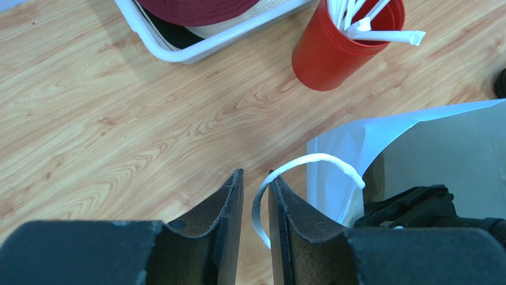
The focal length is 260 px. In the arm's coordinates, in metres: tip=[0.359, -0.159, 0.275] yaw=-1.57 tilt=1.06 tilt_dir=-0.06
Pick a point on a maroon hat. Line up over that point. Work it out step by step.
Maroon hat: pixel (192, 13)
Spot straight below the gripper: (238, 186)
Gap right in the image ≈ -0.068 m
Gap up in the image ≈ 0.211 m
Image right, in the arm's axes = (cos(yaw), sin(yaw)) = (cos(-1.57), sin(-1.57)) = (0.001, -1.000)
Image up, in the arm's axes = (-sin(yaw), cos(yaw)) = (1.000, 0.001)
Move = gap right × image right + gap up × image up = -0.068 × (0.001, -1.000) + 0.211 × (1.000, 0.001) = (0.211, 0.068) m
Target = tip + move = (0.359, -0.159) + (0.211, 0.068) = (0.570, -0.091) m
Distance to move = √(0.211² + 0.068²) = 0.222 m
Lined up before the move (within 0.02 m)? 0.222 ≥ 0.02, so no
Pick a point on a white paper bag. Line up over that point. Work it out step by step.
White paper bag: pixel (442, 142)
Spot straight below the gripper: (238, 186)
Gap right in the image ≈ 0.215 m
Gap up in the image ≈ 0.045 m
Image right, in the arm's axes = (cos(yaw), sin(yaw)) = (cos(-1.57), sin(-1.57)) = (0.001, -1.000)
Image up, in the arm's axes = (-sin(yaw), cos(yaw)) = (1.000, 0.001)
Move = gap right × image right + gap up × image up = 0.215 × (0.001, -1.000) + 0.045 × (1.000, 0.001) = (0.045, -0.215) m
Target = tip + move = (0.359, -0.159) + (0.045, -0.215) = (0.404, -0.374) m
Distance to move = √(0.045² + (-0.215)²) = 0.220 m
Lined up before the move (within 0.02 m)? 0.220 ≥ 0.02, so no
